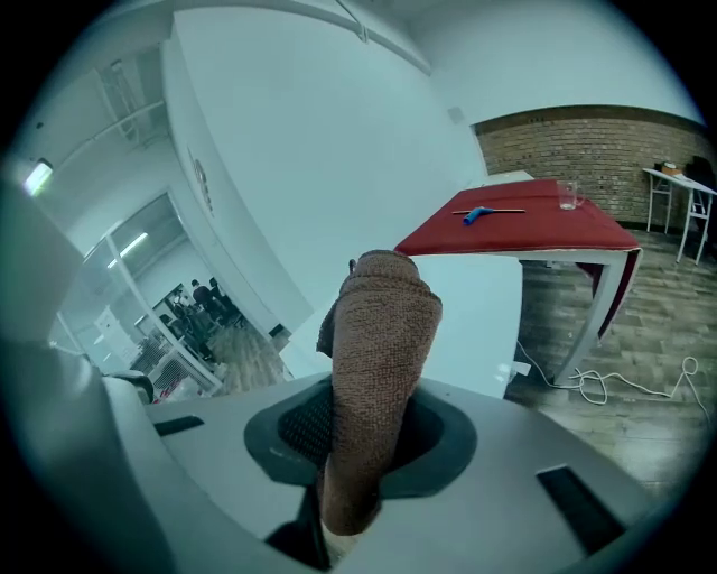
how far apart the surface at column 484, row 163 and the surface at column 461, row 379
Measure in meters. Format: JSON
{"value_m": 2.637}
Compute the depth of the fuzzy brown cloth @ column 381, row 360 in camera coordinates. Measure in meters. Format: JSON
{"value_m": 0.065}
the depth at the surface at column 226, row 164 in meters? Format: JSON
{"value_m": 0.273}
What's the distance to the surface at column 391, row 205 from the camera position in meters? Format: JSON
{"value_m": 0.653}
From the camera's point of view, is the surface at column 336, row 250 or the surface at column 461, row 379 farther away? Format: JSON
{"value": "surface at column 336, row 250"}
